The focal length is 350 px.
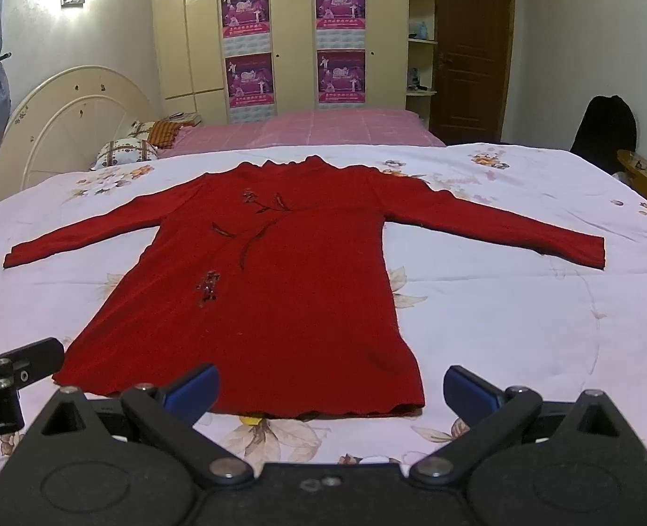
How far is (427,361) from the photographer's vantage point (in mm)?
308

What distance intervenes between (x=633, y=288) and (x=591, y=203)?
256 millimetres

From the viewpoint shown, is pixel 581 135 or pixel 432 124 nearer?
pixel 581 135

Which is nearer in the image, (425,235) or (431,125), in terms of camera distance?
(425,235)

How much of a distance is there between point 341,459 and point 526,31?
3984 millimetres

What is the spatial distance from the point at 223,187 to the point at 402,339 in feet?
1.569

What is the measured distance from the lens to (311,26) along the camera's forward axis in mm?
2387

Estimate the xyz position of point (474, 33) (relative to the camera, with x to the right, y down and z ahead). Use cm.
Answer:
(148.8, -235.8, 273.3)

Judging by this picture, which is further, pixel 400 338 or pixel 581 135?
pixel 581 135

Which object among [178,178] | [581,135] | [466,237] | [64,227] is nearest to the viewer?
[466,237]

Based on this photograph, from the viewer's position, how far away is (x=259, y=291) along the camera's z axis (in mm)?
397

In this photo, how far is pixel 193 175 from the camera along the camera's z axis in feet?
2.373

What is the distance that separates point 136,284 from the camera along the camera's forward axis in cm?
41.5

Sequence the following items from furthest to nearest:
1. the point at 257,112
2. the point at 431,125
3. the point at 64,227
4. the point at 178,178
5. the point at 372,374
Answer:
the point at 431,125 → the point at 257,112 → the point at 178,178 → the point at 64,227 → the point at 372,374

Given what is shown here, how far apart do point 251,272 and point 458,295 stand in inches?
9.84

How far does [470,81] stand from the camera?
10.086ft

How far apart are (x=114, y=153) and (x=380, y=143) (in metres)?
1.369

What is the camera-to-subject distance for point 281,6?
7.420 feet

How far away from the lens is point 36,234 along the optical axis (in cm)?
57.0

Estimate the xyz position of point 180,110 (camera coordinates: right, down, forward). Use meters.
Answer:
(-1.293, -1.395, 2.774)

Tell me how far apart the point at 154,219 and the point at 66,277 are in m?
0.183

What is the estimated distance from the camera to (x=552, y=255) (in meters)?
0.433

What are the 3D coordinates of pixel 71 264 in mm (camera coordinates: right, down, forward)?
(-415, -5, 467)
